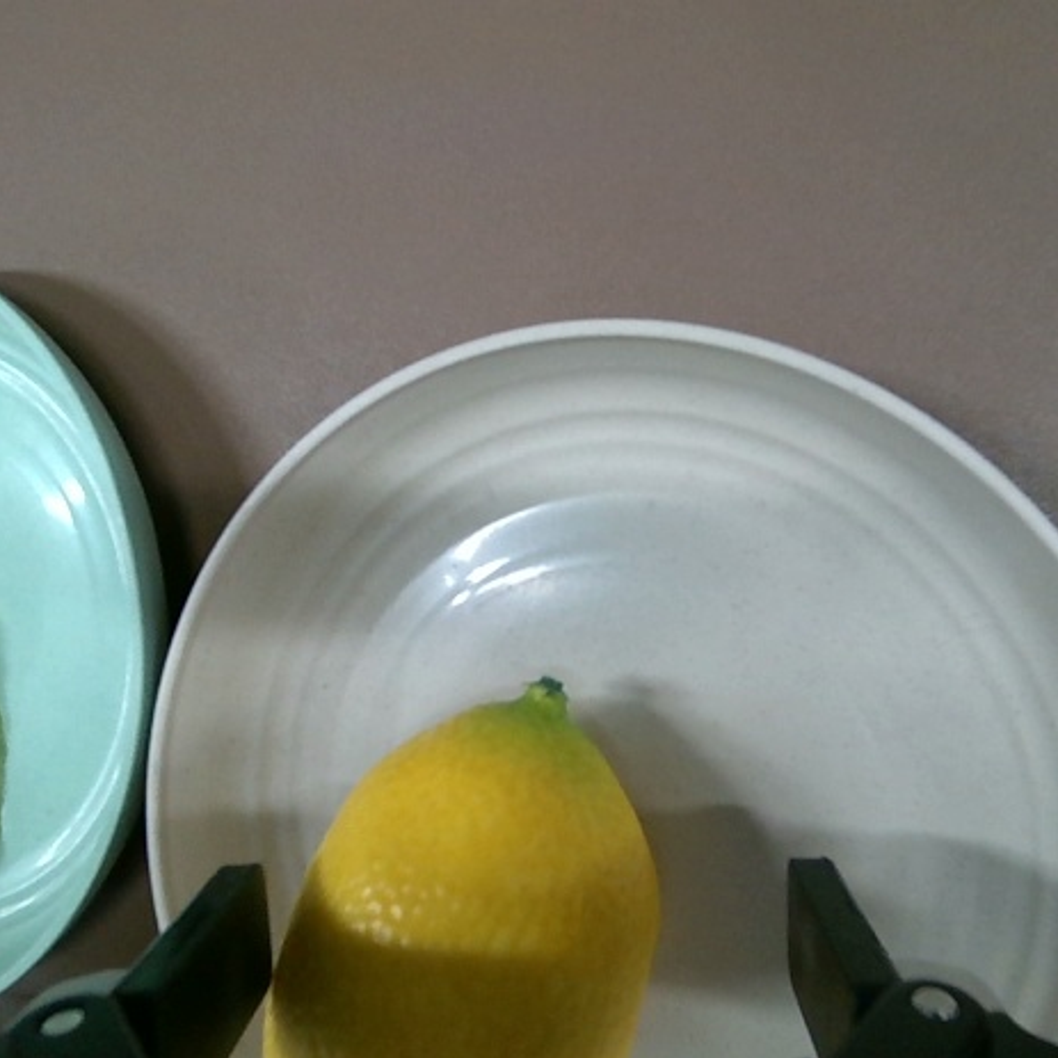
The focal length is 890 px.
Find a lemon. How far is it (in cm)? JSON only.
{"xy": [474, 935], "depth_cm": 13.1}
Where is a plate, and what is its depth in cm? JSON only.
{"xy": [823, 638], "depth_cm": 16.2}
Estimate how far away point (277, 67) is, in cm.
20.3
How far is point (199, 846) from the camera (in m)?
0.183
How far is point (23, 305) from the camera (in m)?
0.228
